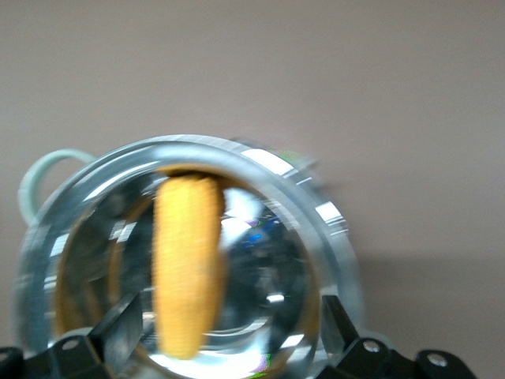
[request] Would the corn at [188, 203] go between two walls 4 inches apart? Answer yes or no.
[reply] yes
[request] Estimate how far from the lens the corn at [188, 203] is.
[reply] 21.2 centimetres
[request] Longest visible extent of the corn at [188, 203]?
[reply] 12.7 centimetres
